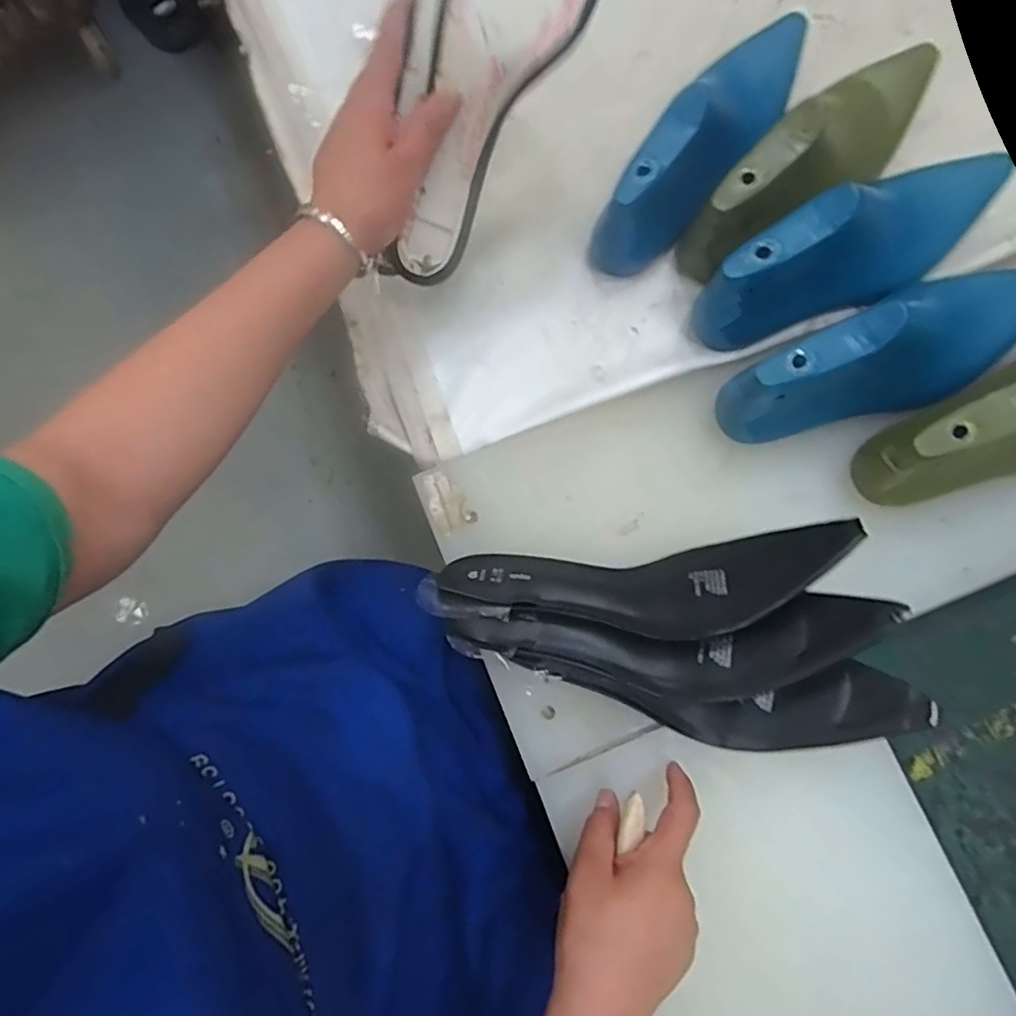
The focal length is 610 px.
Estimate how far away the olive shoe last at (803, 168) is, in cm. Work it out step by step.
Edge pixels: (674, 247), (924, 93)
True size ≈ 23.8 cm
Apparent size = √((924 − 674)² + (247 − 93)²) = 294 px
Depth = focal length × true size ÷ apparent size = 610 × 23.8 ÷ 294 = 49.4 cm
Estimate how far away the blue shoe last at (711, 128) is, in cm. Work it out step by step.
Edge pixels: (803, 15), (593, 267)
True size ≈ 27.1 cm
Apparent size = √((803 − 593)² + (267 − 15)²) = 328 px
Depth = focal length × true size ÷ apparent size = 610 × 27.1 ÷ 328 = 50.4 cm
